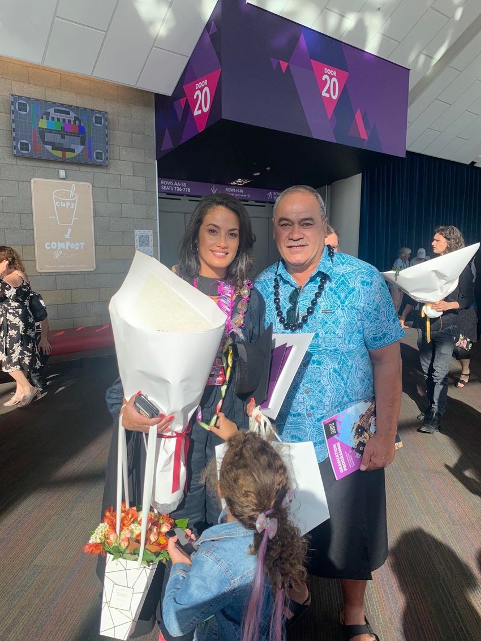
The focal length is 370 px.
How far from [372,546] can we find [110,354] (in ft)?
15.5

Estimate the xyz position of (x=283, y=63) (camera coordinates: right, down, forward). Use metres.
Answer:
(0.47, -2.84, 4.11)

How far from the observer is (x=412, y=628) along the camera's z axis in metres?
1.42

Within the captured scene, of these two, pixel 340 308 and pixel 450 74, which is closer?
pixel 340 308

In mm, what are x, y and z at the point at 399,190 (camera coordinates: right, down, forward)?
(3793, -3086, 8852)

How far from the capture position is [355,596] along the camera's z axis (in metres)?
1.32

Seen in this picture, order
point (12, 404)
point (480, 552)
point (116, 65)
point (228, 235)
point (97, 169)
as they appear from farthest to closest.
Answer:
1. point (97, 169)
2. point (116, 65)
3. point (12, 404)
4. point (480, 552)
5. point (228, 235)

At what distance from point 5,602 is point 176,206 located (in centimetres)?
634

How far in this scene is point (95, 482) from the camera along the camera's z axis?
2.38m

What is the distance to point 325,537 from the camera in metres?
1.19

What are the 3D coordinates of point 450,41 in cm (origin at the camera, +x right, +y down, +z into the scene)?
(282, -375, 499)

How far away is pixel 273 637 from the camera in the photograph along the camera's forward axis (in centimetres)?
101

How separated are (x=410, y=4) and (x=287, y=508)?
5.54 m

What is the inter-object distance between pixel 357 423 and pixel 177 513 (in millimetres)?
634

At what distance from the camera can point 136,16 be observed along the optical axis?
12.5 ft

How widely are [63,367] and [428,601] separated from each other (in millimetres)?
4535

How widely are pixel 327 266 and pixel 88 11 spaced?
4214 millimetres

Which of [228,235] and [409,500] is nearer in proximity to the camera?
[228,235]

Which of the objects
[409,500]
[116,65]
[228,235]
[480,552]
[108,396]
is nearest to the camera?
[108,396]

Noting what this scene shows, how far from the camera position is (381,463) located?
1.18m

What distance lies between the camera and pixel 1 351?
3.51 meters

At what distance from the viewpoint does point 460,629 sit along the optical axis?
1415mm

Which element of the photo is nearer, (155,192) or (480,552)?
(480,552)
